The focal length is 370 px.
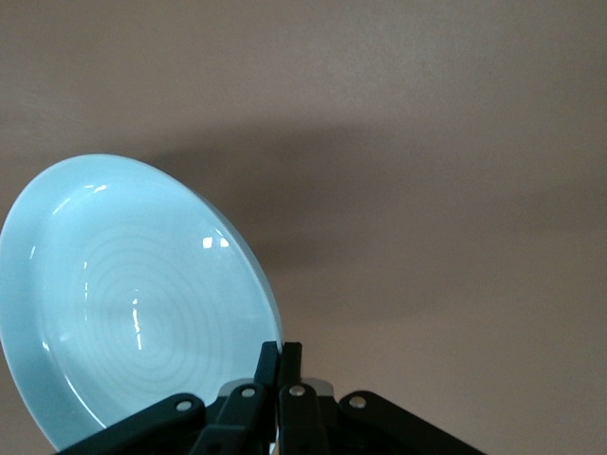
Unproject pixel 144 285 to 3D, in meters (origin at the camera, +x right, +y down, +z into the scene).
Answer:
(-0.084, 0.030, 0.191)

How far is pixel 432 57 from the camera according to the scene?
28.6 cm

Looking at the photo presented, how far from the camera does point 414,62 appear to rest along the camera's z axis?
0.943ft

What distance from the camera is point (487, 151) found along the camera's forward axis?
12.12 inches

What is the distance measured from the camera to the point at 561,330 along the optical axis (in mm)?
362

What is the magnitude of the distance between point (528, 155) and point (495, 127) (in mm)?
39

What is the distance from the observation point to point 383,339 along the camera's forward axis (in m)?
0.370

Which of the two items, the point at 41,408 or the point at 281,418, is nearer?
the point at 281,418

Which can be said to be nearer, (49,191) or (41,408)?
(49,191)

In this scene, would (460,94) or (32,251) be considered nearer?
(32,251)

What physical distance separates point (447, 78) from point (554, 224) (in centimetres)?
16.4

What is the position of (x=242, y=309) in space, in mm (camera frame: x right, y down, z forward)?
(-31, 39, 176)

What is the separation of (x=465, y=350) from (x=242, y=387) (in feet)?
1.051

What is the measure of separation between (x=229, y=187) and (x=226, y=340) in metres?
0.170

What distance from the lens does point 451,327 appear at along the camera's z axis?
363mm

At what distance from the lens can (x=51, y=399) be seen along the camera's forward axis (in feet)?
0.668

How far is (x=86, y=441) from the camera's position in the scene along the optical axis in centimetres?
9.5

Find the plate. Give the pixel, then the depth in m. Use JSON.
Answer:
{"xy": [123, 303], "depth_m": 0.198}
